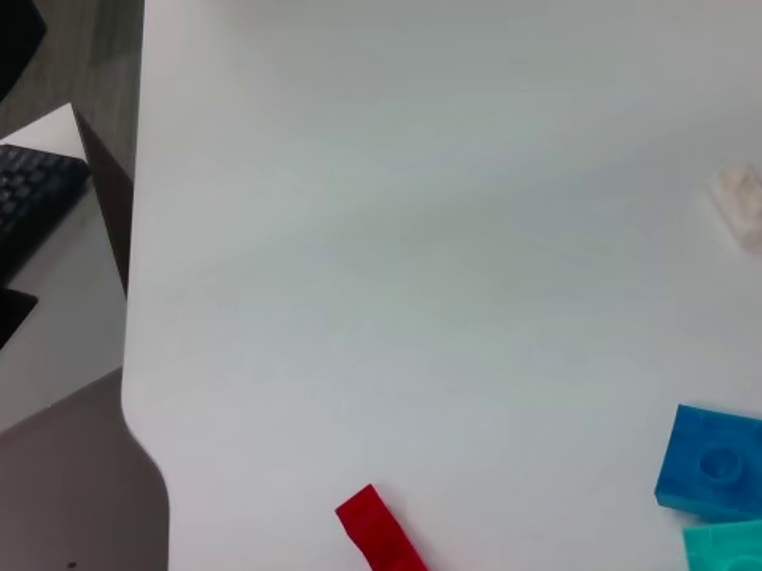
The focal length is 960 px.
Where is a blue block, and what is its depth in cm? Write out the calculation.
Location: (719, 466)
Edges: (709, 520), (728, 415)
Span in the image = sqrt((728 - 709)**2 + (520 - 415)**2) = 107 px
True span ~ 3.3 cm
Distance from the camera = focal length * true span / span in the image = 960 * 3.3 / 107 = 29.6 cm
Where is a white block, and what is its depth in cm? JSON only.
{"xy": [742, 199], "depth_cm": 35.1}
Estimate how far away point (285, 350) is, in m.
0.391
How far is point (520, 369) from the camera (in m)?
0.347
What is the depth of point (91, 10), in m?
2.295
